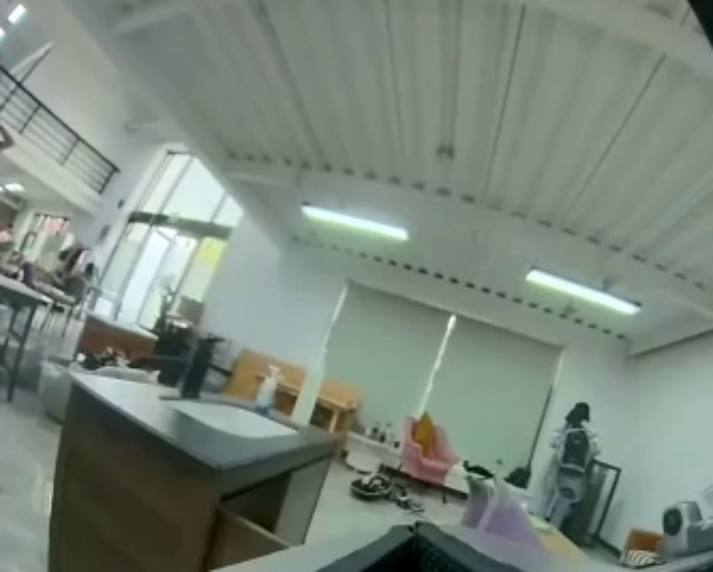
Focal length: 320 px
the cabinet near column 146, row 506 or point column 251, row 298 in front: The cabinet near column 146, row 506
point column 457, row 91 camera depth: 7 feet
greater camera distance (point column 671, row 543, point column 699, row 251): Point column 699, row 251
